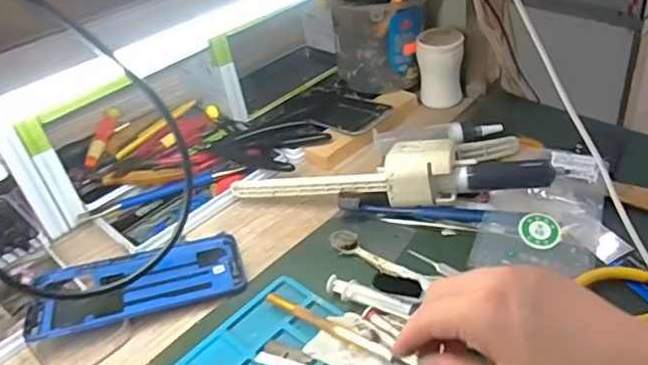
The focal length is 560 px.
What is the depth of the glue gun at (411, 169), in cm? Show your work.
Opposite edges: (237, 183), (551, 183)
True span ≈ 29.8 cm
Span in pixels = 551 - 237 = 314 px
Depth = focal length * true span / span in pixels = 560 * 29.8 / 314 = 53.1 cm
